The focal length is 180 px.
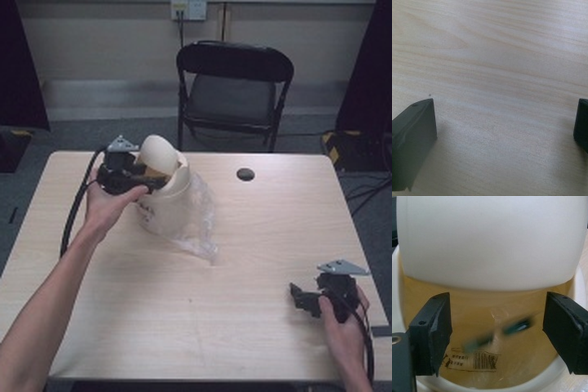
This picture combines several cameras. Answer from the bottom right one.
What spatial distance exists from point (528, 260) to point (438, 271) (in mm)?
41

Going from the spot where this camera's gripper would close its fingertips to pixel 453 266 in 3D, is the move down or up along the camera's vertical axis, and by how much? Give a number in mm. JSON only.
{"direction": "up", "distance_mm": 19}

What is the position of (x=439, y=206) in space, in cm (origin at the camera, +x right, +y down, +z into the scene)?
(-2.0, -3.6, 7.0)

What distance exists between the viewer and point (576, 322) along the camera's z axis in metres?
0.074

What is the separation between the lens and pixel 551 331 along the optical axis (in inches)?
3.62

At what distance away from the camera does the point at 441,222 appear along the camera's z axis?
0.236 feet

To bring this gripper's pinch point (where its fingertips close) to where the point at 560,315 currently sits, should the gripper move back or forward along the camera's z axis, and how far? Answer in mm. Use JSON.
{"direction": "back", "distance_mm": 29}

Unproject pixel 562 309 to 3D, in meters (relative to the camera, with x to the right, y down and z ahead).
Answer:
(0.033, 0.007, 0.083)

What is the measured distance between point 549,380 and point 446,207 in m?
0.091

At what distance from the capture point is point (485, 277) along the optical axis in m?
0.072

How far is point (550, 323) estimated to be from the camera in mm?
92

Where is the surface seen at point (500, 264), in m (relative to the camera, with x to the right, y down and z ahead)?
(0.004, -0.013, 0.078)

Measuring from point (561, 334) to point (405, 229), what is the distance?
0.085 meters

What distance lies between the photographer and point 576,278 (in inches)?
3.77

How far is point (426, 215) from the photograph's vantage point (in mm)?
72

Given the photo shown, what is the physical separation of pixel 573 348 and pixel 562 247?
0.144 ft

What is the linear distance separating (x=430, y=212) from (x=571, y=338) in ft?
0.259

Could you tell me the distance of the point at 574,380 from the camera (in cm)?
23.2

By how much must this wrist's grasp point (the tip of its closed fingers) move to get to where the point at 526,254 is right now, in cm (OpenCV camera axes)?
(1.1, -2.4, -3.5)

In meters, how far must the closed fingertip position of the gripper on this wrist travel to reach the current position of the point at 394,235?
0.861

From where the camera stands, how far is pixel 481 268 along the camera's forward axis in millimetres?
79
